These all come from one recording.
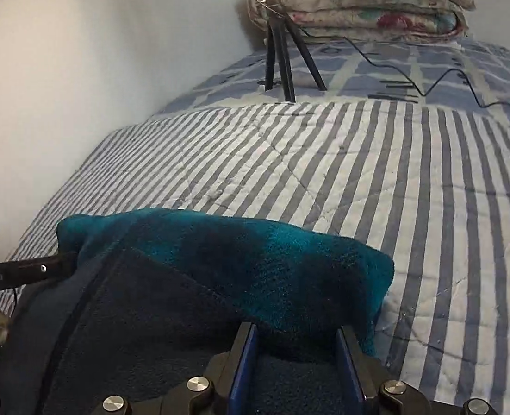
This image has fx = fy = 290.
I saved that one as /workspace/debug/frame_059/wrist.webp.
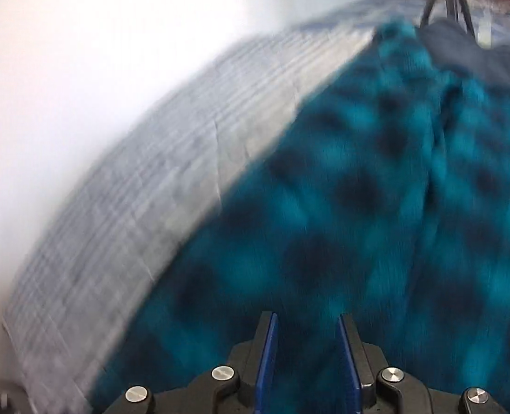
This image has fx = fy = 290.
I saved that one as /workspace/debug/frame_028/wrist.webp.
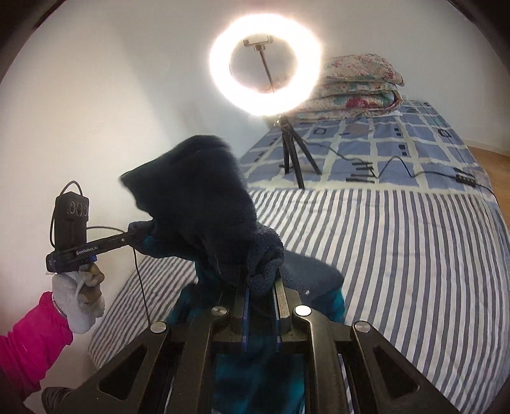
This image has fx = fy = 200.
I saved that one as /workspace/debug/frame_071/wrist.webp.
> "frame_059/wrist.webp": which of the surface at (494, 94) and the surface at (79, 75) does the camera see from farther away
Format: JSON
{"estimate": "surface at (79, 75)"}
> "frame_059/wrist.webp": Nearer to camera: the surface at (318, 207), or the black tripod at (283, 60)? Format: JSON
{"estimate": "surface at (318, 207)"}
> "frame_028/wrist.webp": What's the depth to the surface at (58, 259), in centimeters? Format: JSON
{"estimate_cm": 35.1}
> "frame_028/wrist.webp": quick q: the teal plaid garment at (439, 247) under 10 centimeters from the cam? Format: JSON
{"estimate": false}
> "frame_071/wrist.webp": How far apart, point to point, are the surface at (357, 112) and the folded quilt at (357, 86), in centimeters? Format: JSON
{"estimate_cm": 14.0}
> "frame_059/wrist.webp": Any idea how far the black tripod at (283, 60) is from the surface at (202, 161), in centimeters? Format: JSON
{"estimate_cm": 23.7}
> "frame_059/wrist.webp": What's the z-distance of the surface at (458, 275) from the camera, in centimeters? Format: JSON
{"estimate_cm": 16.4}
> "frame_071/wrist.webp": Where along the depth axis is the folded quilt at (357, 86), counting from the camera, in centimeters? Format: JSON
{"estimate_cm": 66.3}
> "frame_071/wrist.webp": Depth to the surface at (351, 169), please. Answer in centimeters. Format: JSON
{"estimate_cm": 50.6}
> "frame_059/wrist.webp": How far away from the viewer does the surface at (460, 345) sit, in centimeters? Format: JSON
{"estimate_cm": 12.8}
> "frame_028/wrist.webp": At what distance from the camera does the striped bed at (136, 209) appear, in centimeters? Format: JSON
{"estimate_cm": 33.6}
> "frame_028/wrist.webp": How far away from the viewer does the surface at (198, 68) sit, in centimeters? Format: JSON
{"estimate_cm": 55.1}
